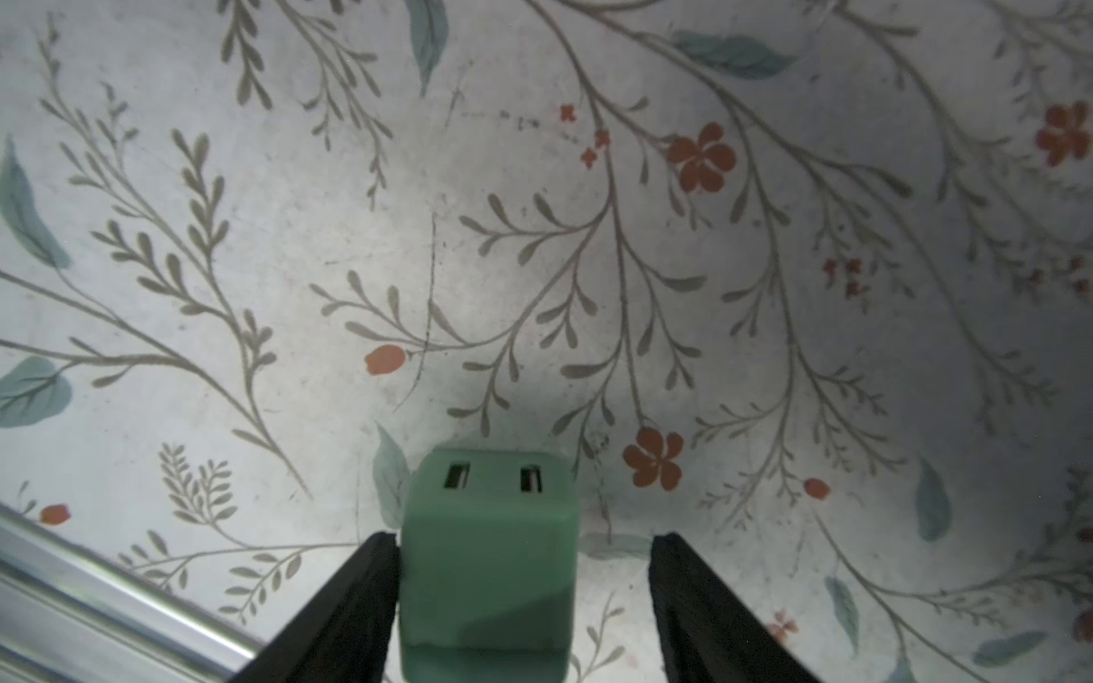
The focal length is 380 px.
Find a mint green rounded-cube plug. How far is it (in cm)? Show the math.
Location: (491, 518)
Opposite edges: (402, 564), (576, 572)
Span in pixels = √((576 - 402)² + (572 - 564)²) = 174 px
Physical span ≈ 3.8 cm
Depth = focal length · physical span / span in pixels = 380 · 3.8 / 174 = 8.3 cm
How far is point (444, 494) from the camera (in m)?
0.084
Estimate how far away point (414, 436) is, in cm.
10.5
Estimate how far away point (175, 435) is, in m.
0.103
